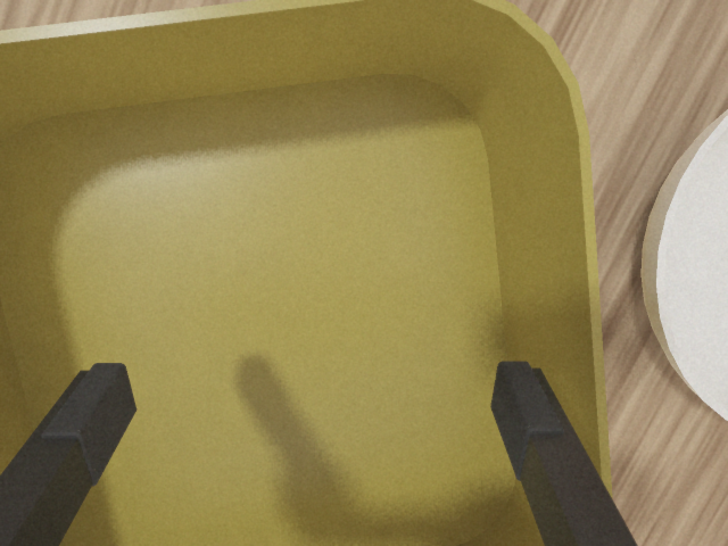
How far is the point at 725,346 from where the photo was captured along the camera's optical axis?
0.225 meters

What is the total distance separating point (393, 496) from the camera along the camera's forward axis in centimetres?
23.2

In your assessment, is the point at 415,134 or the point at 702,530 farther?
the point at 702,530

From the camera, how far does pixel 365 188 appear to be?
0.692 feet

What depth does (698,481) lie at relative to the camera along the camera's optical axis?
245 millimetres

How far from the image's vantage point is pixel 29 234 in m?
0.205

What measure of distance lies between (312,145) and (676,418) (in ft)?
0.704

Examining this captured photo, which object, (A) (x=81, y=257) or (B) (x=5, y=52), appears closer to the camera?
(B) (x=5, y=52)

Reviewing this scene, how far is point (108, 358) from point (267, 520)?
0.339 feet

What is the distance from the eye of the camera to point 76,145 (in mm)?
201

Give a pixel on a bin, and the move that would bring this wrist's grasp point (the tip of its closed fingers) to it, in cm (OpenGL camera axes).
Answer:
(299, 264), offset (-1.3, 3.7, -6.7)

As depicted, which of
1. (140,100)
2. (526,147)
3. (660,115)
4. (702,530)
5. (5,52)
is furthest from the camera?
(702,530)

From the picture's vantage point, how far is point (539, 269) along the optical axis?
174 mm

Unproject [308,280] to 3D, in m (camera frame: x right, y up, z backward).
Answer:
(-0.024, -0.003, -0.215)

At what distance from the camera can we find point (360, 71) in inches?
7.70

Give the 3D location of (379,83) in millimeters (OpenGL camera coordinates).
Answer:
(6, 79, -205)

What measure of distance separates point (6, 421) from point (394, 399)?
6.35 inches

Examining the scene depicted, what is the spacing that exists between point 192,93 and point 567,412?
18.3 centimetres
